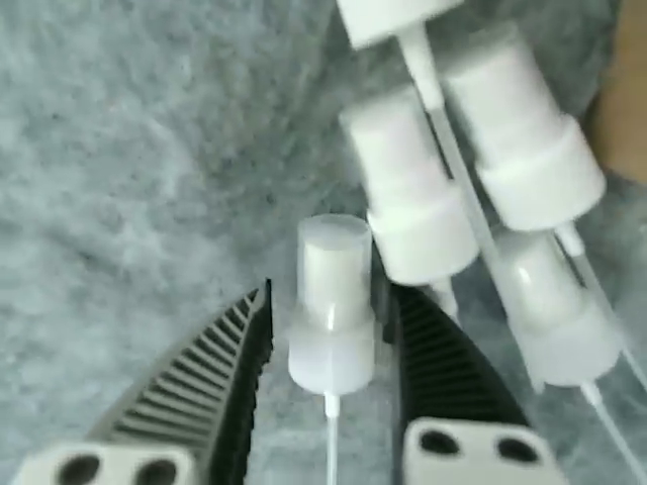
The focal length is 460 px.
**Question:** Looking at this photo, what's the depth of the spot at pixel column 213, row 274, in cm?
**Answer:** 12.4 cm.

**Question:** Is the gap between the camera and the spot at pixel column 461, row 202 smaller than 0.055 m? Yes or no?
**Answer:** No.

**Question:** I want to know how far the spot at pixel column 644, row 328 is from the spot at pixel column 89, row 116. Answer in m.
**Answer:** 0.158 m.

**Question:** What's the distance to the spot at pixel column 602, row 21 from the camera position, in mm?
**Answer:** 100 mm.

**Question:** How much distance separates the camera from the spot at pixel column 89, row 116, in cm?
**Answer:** 10.7 cm.

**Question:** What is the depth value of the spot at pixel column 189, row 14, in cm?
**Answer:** 9.8 cm.

